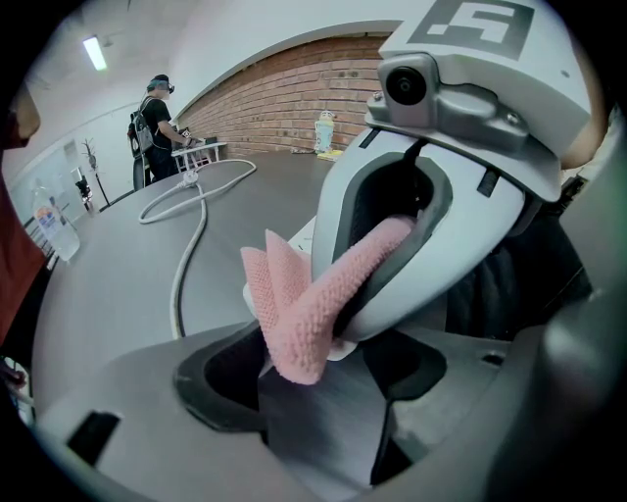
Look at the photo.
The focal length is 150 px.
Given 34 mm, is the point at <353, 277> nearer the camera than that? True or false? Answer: False
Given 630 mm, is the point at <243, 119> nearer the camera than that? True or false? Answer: False
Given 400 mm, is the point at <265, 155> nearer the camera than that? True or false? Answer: False
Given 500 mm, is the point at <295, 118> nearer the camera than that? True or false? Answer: False
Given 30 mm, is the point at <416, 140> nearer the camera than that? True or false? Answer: False
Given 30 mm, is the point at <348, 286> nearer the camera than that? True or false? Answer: False
